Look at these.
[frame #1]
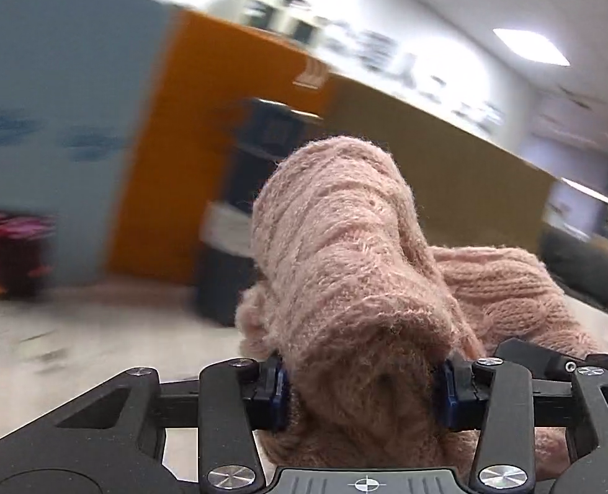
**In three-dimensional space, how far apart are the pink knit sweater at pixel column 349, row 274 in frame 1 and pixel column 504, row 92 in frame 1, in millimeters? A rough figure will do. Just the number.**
5869

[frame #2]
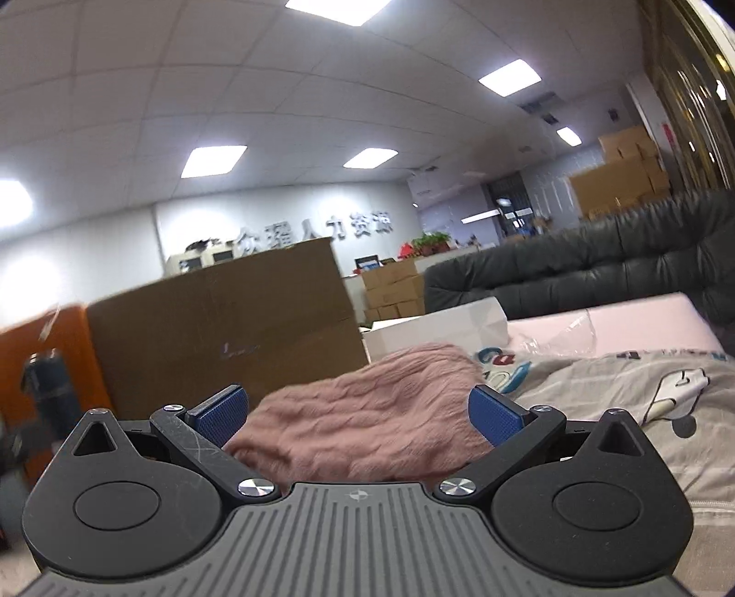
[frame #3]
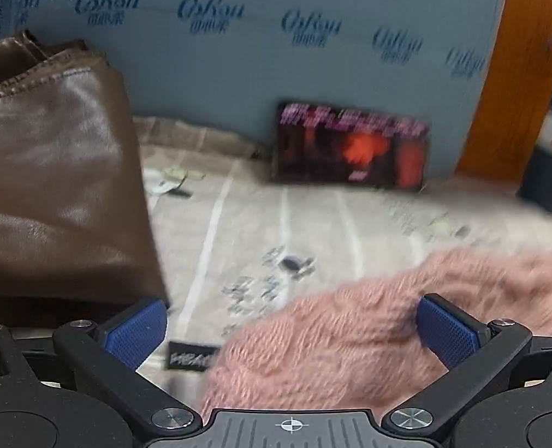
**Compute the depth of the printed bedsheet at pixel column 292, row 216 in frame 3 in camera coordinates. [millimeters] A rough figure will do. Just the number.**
286

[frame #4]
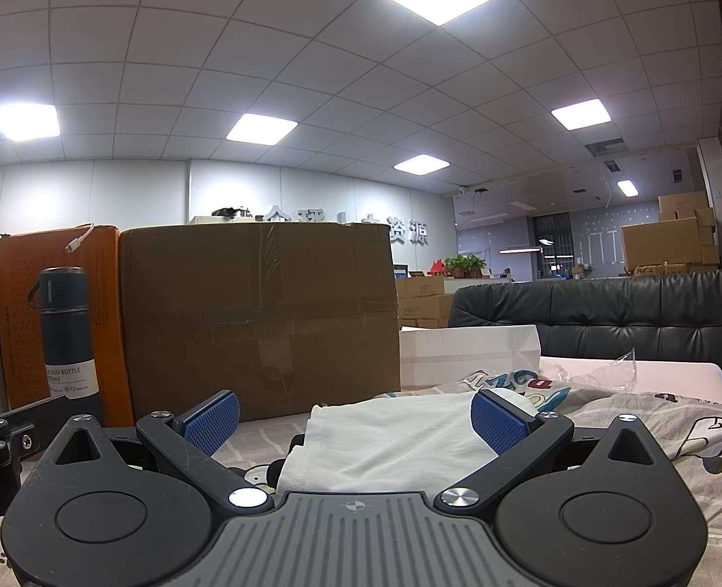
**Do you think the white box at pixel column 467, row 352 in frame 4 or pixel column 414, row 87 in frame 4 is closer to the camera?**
white box at pixel column 467, row 352 in frame 4

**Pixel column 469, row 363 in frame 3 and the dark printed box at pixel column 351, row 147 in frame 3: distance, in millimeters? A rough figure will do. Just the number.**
298

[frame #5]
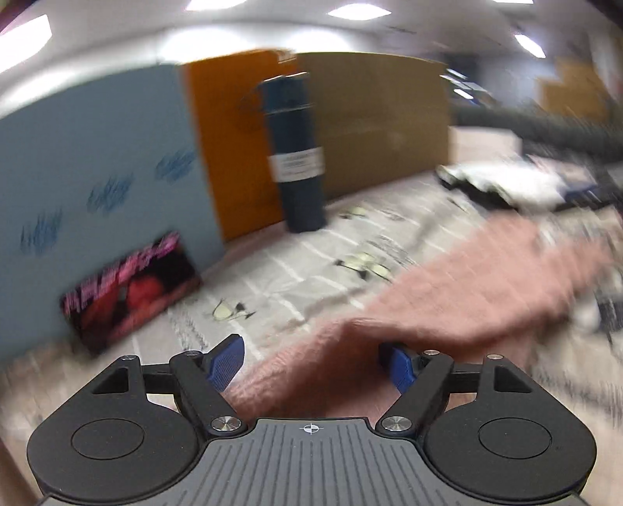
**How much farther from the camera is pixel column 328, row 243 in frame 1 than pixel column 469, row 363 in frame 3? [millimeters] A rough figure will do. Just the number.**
48

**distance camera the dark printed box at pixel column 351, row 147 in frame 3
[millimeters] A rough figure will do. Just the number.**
357

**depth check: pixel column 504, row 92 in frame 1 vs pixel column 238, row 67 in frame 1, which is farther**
pixel column 504, row 92 in frame 1

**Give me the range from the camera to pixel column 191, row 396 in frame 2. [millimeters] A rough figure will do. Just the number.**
453

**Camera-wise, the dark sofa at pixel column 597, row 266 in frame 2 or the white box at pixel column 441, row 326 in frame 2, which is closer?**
white box

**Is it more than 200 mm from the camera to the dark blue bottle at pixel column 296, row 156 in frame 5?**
Yes.

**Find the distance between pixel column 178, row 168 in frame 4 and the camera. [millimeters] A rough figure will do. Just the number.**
3541

